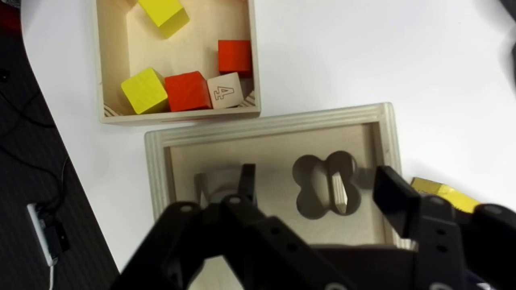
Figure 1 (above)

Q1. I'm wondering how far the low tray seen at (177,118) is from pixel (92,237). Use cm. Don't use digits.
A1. One hundred four centimetres.

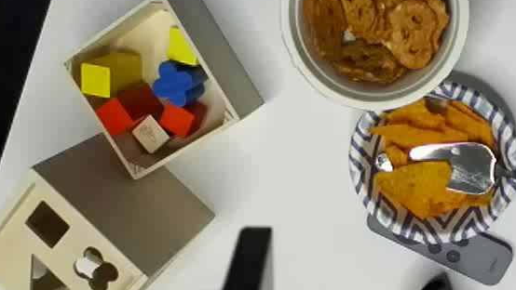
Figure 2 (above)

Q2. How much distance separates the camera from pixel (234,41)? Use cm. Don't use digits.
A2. Sixty-five centimetres.

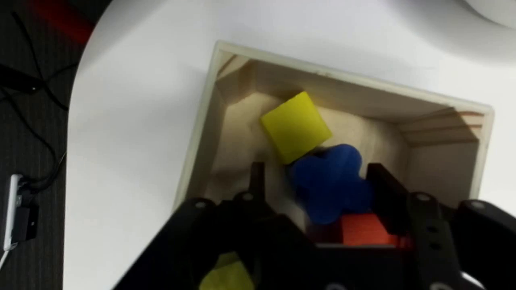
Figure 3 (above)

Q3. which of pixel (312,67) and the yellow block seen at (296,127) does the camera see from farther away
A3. The yellow block seen at (296,127).

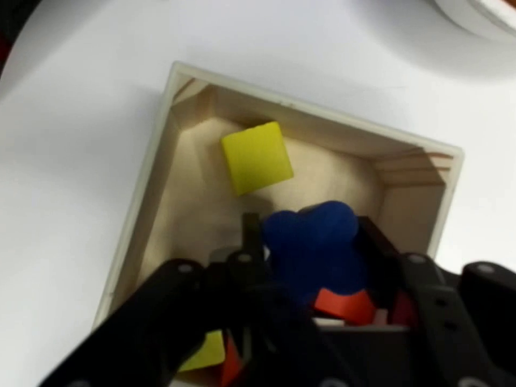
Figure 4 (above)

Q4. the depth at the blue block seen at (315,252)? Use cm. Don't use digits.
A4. Fifteen centimetres.

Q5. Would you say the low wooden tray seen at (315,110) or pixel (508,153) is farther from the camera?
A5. Pixel (508,153).

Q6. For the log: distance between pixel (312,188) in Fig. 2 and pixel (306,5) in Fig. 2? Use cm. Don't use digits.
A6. Nineteen centimetres.

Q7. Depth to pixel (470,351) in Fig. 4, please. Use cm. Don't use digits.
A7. Eight centimetres.

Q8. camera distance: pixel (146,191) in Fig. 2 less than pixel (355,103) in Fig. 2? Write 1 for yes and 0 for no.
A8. 0

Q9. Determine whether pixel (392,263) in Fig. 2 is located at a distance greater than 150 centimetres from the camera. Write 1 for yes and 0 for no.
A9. 0

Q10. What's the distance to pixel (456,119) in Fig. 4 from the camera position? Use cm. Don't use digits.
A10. Twenty-four centimetres.

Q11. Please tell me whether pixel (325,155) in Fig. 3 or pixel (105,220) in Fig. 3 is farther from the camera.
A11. Pixel (105,220) in Fig. 3.

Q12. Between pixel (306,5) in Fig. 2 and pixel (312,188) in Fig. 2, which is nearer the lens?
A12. Pixel (306,5) in Fig. 2.

